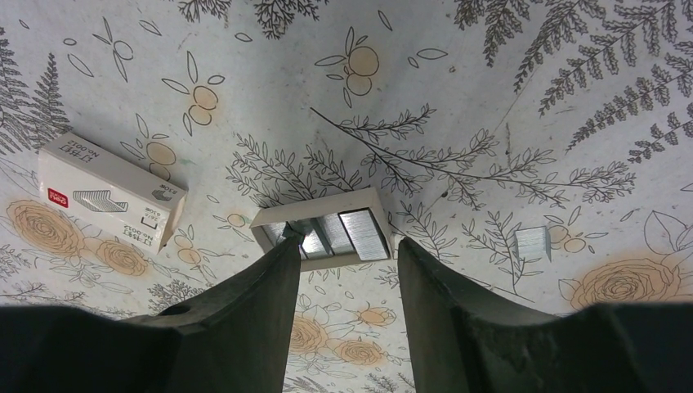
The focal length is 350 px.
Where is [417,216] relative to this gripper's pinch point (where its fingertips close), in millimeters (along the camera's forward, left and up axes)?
(2, -29, 11)

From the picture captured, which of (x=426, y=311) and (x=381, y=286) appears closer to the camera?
(x=426, y=311)

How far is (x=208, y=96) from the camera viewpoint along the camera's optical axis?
13.2 centimetres

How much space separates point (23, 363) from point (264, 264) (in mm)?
79

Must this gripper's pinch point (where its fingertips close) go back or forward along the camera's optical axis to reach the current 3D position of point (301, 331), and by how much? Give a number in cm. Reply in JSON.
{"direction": "forward", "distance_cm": 6.3}

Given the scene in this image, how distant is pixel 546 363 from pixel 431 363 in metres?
0.048

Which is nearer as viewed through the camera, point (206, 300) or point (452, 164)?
point (206, 300)

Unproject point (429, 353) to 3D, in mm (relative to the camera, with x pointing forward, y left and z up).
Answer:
(87, -20, -38)

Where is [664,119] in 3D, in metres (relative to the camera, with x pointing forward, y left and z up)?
(0.115, -0.103, 0.026)

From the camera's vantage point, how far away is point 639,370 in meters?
0.030

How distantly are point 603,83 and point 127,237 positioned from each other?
195mm

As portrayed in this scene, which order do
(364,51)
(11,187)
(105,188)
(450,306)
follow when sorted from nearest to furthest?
(450,306) → (364,51) → (105,188) → (11,187)

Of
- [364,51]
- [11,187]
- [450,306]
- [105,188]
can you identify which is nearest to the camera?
[450,306]

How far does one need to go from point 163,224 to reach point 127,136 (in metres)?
0.040

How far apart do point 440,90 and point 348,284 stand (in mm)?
107

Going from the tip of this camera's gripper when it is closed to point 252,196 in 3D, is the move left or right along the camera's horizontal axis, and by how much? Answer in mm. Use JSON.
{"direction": "left", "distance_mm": 43}

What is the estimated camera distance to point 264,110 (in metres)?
0.132

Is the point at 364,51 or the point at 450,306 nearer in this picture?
the point at 450,306

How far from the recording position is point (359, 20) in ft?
0.360

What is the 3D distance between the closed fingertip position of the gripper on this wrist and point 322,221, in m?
0.015

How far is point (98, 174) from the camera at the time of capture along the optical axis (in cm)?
14.2

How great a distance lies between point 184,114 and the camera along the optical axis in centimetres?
13.7

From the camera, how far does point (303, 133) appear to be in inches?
5.33

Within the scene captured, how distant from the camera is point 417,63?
0.115 metres

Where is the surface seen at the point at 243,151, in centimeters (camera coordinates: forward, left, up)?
(14.4, 4.3, 2.0)

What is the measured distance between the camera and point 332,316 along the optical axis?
0.654 feet

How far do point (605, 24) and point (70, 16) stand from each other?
0.172 metres
